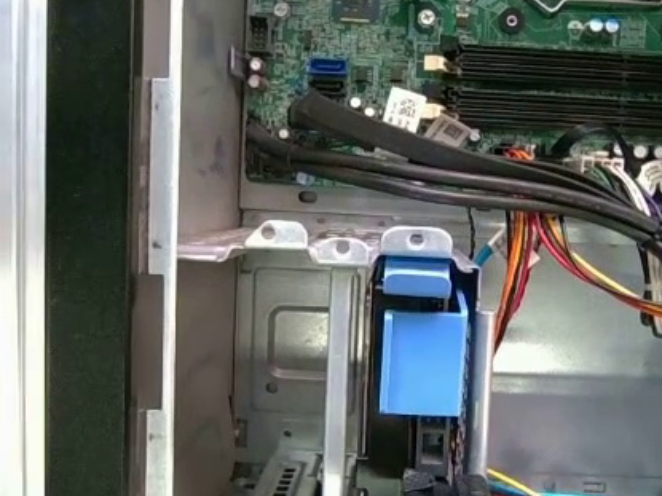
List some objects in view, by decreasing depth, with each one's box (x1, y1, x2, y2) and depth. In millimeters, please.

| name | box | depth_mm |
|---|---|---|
| blue plastic latch | [380, 290, 469, 416] | 156 |
| blue plastic latch | [383, 257, 453, 298] | 151 |

